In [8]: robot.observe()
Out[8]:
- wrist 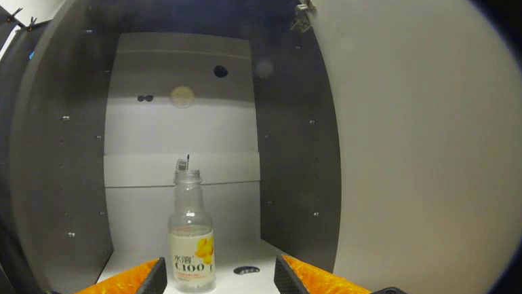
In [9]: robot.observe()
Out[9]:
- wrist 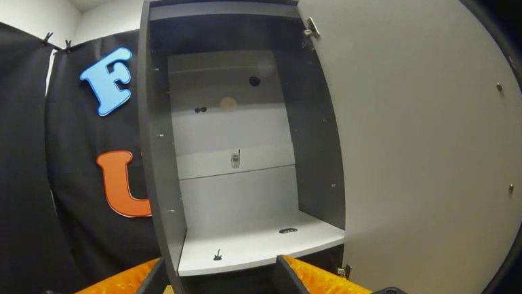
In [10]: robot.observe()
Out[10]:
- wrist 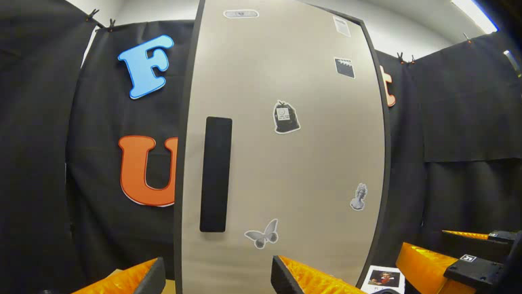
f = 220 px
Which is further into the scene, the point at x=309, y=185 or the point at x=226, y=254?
The point at x=309, y=185

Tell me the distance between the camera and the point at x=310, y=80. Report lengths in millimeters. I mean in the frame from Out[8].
320 mm

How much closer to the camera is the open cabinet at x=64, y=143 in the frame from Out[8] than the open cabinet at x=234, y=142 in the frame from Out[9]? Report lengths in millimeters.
410 mm

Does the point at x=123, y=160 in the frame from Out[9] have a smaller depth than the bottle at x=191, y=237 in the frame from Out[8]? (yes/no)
No

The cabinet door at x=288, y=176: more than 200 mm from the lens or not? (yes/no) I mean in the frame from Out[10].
Yes

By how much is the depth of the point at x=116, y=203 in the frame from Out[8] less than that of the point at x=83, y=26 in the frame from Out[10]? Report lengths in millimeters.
269 mm

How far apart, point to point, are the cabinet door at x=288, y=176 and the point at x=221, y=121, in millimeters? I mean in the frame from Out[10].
131 mm

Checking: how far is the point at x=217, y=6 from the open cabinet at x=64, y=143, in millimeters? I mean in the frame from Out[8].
409 mm

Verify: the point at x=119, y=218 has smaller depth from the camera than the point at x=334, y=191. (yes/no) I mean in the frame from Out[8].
No

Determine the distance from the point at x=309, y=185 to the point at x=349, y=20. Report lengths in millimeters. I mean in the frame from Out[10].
445 mm

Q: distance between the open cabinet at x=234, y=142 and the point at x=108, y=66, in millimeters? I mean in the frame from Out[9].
769 mm

